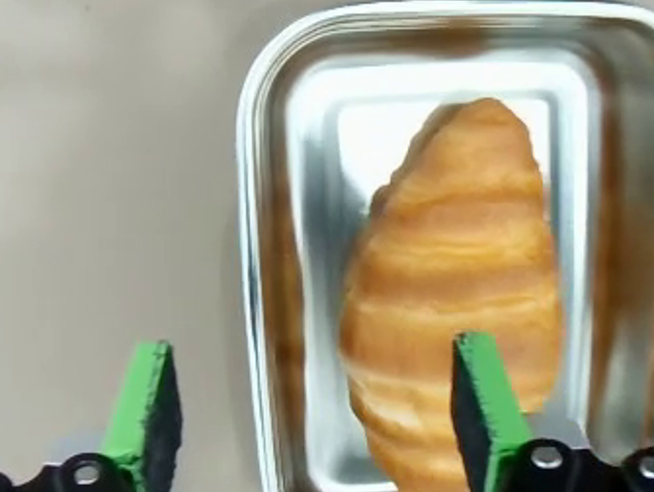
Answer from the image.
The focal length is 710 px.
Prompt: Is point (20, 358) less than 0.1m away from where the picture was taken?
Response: no

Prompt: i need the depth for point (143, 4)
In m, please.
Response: 0.210

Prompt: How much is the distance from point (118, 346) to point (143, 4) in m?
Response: 0.117

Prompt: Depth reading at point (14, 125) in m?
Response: 0.219

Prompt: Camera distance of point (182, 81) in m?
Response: 0.218

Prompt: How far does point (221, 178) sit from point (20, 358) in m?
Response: 0.103

